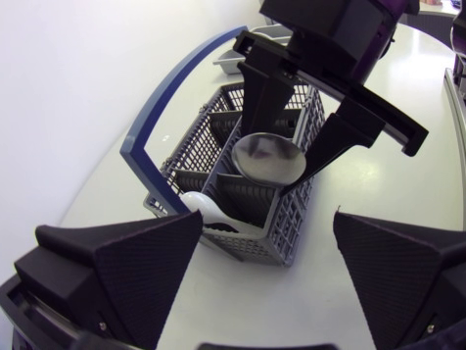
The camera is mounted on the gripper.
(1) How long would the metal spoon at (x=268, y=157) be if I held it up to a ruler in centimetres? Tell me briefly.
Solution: I'd say 4.5 cm.
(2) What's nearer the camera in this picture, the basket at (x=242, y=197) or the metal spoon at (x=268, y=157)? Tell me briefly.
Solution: The closer one is the metal spoon.
